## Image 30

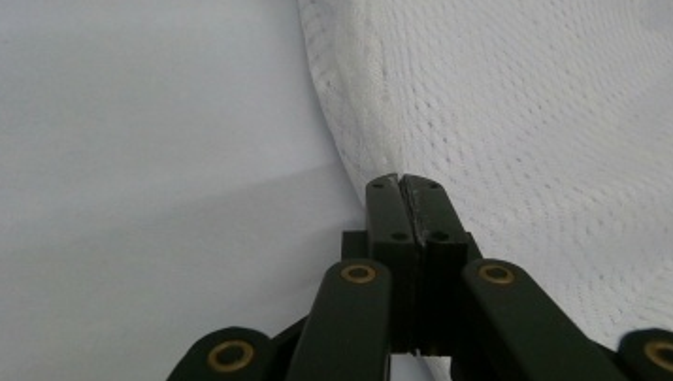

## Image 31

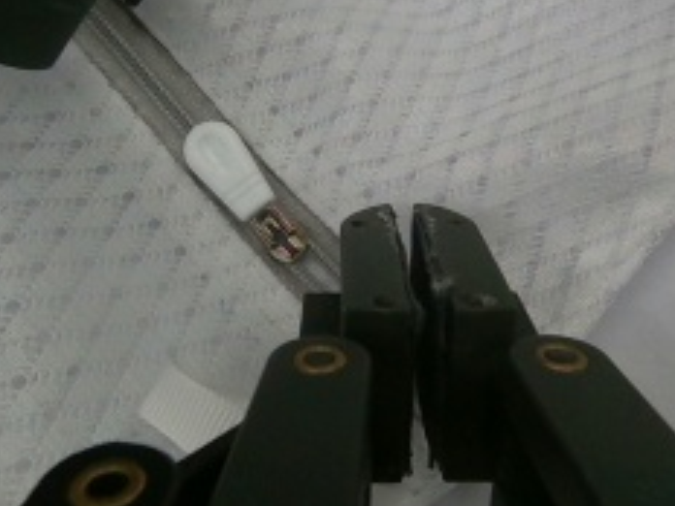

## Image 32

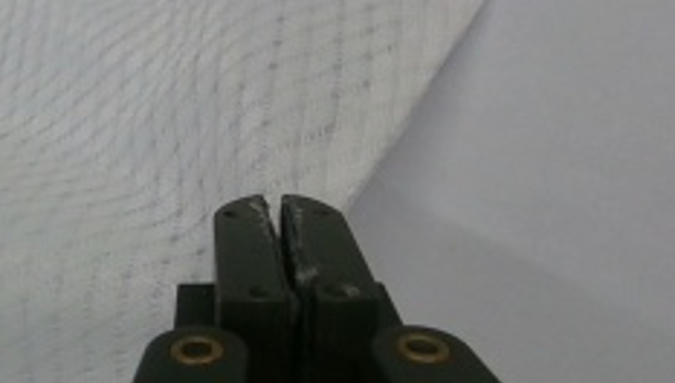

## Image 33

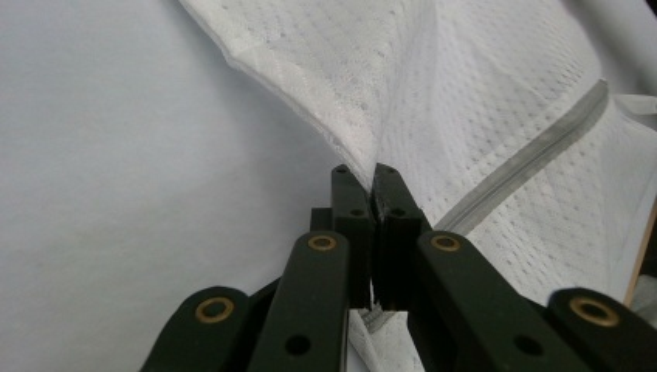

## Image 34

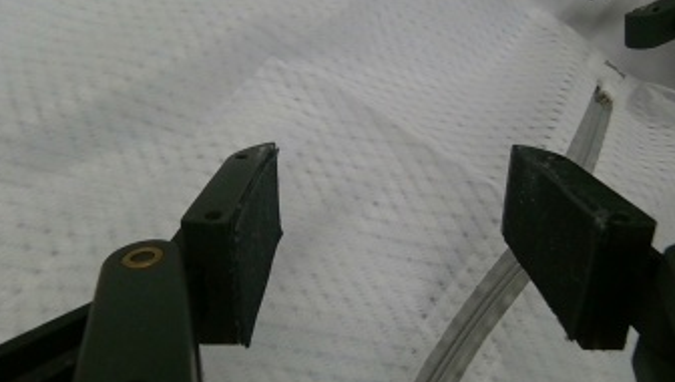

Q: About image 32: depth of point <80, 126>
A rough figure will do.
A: approximately 0.16 metres
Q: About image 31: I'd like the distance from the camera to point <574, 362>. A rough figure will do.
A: approximately 0.07 metres
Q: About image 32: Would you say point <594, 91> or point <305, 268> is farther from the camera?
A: point <594, 91>
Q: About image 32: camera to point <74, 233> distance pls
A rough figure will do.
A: approximately 0.14 metres
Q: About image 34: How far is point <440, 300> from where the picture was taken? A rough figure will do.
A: approximately 0.16 metres
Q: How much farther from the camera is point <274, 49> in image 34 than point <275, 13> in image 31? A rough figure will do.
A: 0.04 metres
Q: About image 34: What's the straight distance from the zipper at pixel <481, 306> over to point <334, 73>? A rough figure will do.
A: approximately 0.11 metres
